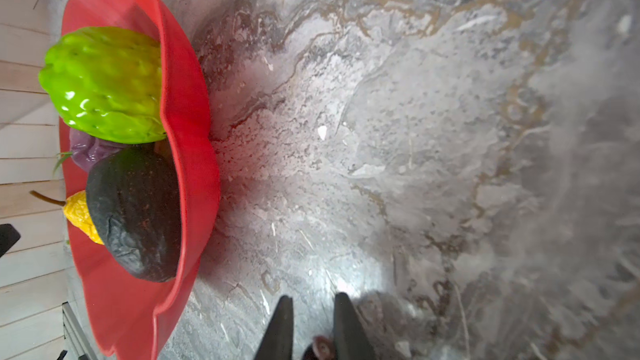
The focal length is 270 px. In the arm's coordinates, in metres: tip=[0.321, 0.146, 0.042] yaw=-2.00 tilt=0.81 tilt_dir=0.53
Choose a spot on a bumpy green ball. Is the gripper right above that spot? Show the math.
Bumpy green ball: at (100, 75)
Spot straight below the gripper: (350, 277)
Offset right in the picture ≈ -0.124 m
Offset up in the picture ≈ 0.091 m
Picture right, in the arm's axes = (cos(yaw), sin(yaw)) = (cos(-2.00), sin(-2.00)) = (-0.416, -0.909)
Picture up, in the arm's axes = (-sin(yaw), cos(yaw)) = (0.909, -0.416)
Move = offset right × picture right + offset up × picture up = -0.124 × (-0.416, -0.909) + 0.091 × (0.909, -0.416) = (0.134, 0.075) m
Goal = tip + move = (0.321, 0.146) + (0.134, 0.075) = (0.455, 0.221) m
Length of the move = √(0.134² + 0.075²) = 0.154 m
Lined up (within 0.02 m)? 0.154 ≥ 0.02, so no
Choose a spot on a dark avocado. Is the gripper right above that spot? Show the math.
Dark avocado: at (132, 189)
Spot straight below the gripper: (350, 277)
Offset right in the picture ≈ -0.133 m
Offset up in the picture ≈ 0.028 m
Picture right, in the arm's axes = (cos(yaw), sin(yaw)) = (cos(-2.00), sin(-2.00)) = (-0.416, -0.909)
Picture up, in the arm's axes = (-sin(yaw), cos(yaw)) = (0.909, -0.416)
Move = offset right × picture right + offset up × picture up = -0.133 × (-0.416, -0.909) + 0.028 × (0.909, -0.416) = (0.081, 0.109) m
Goal = tip + move = (0.321, 0.146) + (0.081, 0.109) = (0.402, 0.255) m
Length of the move = √(0.081² + 0.109²) = 0.136 m
Lined up (within 0.02 m)? 0.136 ≥ 0.02, so no
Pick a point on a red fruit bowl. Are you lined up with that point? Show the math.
Red fruit bowl: at (134, 308)
Spot straight below the gripper: (350, 277)
Offset right in the picture ≈ -0.166 m
Offset up in the picture ≈ -0.060 m
Picture right, in the arm's axes = (cos(yaw), sin(yaw)) = (cos(-2.00), sin(-2.00)) = (-0.416, -0.909)
Picture up, in the arm's axes = (-sin(yaw), cos(yaw)) = (0.909, -0.416)
Move = offset right × picture right + offset up × picture up = -0.166 × (-0.416, -0.909) + (-0.060) × (0.909, -0.416) = (0.015, 0.176) m
Goal = tip + move = (0.321, 0.146) + (0.015, 0.176) = (0.336, 0.322) m
Length of the move = √(0.015² + 0.176²) = 0.177 m
Lined up (within 0.02 m)? 0.177 ≥ 0.02, so no
